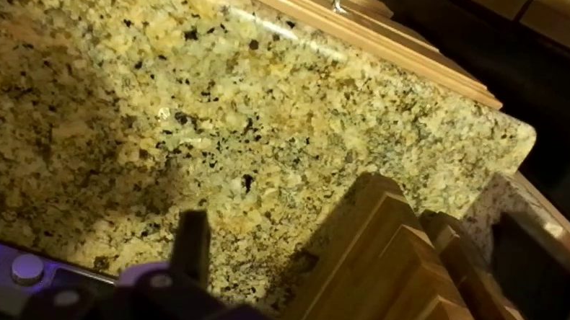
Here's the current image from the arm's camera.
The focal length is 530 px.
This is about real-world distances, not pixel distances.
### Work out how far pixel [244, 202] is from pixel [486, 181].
10.3 inches.

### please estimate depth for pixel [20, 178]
20.8 inches.

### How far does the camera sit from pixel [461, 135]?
21.9 inches.

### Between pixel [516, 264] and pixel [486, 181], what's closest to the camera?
Pixel [516, 264].

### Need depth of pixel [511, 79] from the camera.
29.2 inches.

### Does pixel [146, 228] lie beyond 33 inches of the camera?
No.

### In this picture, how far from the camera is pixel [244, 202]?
22.3 inches.

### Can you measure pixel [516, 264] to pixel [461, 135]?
16.8 inches.

